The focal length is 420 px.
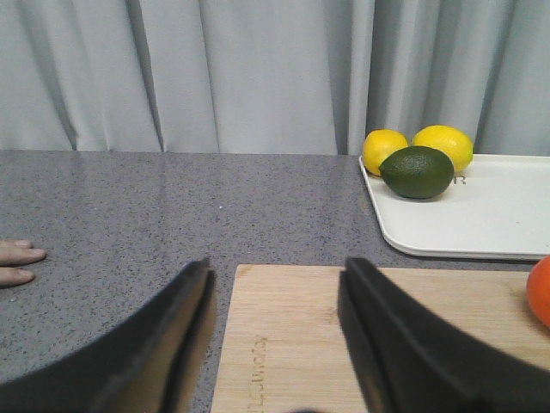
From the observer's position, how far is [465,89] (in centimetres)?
64.4

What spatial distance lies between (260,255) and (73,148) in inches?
16.73

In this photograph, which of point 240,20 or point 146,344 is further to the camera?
point 240,20

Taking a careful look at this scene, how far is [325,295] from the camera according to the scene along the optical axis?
34.7cm

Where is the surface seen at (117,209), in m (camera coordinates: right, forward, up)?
(-0.191, 0.510, -0.027)

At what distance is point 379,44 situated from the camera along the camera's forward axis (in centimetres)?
63.6

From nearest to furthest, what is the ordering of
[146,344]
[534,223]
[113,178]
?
[146,344], [534,223], [113,178]

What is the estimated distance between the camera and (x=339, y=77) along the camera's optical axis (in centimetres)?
64.4

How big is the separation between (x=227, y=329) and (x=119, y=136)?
1.485 ft

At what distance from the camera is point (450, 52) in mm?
650

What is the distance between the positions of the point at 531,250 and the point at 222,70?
458 mm

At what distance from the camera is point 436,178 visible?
50.0cm

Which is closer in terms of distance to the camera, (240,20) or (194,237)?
(194,237)

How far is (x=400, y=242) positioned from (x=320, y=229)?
87 millimetres

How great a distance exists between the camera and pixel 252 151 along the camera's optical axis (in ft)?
2.244

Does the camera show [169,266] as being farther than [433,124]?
No

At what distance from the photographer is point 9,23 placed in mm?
594

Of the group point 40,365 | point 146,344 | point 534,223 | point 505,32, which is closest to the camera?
point 146,344

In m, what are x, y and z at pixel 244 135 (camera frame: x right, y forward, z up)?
(-0.050, 0.672, 0.083)

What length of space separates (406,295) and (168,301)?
52 mm

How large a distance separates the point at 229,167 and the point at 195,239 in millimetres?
198

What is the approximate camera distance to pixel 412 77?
0.650 m

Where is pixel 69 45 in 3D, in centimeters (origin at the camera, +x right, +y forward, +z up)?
(-29.6, 60.9, 20.3)
